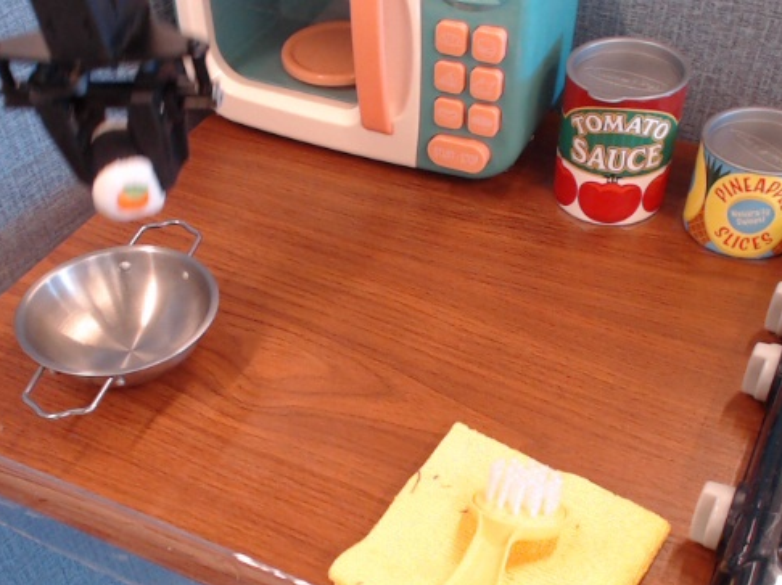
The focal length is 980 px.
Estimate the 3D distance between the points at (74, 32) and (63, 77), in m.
0.039
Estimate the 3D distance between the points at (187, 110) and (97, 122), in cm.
5.6
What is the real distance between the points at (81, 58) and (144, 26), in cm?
3.2
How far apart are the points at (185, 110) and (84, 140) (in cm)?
5.4
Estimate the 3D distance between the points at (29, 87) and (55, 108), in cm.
2.0
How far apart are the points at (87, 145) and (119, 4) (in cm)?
6.8
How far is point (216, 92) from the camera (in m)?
0.417
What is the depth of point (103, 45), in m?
0.396
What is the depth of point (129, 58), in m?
0.400
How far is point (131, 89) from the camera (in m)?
0.419
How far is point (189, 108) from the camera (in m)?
0.421
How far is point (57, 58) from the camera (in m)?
0.405
